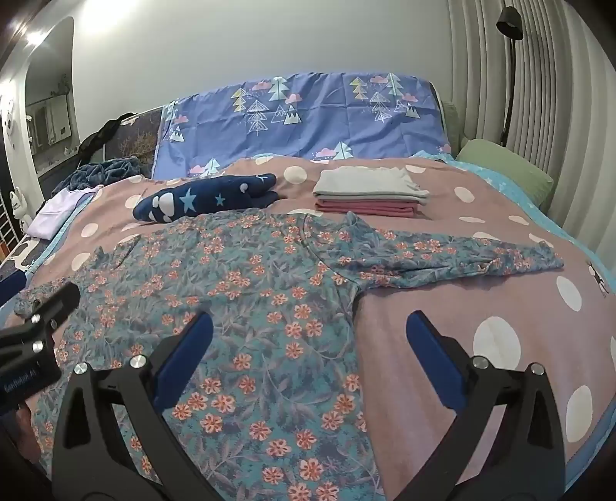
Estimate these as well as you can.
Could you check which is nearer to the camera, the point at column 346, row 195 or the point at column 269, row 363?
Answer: The point at column 269, row 363.
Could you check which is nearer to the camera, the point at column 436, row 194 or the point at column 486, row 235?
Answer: The point at column 486, row 235.
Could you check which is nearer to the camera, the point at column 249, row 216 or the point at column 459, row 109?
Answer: The point at column 249, row 216.
